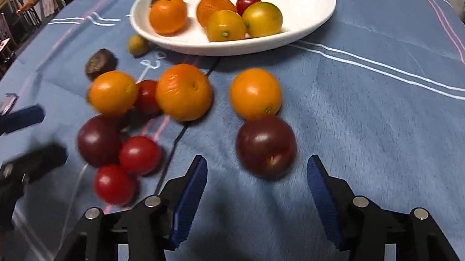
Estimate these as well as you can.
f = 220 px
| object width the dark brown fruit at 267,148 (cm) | 3.6 |
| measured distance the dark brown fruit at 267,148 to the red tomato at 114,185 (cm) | 10.0 |
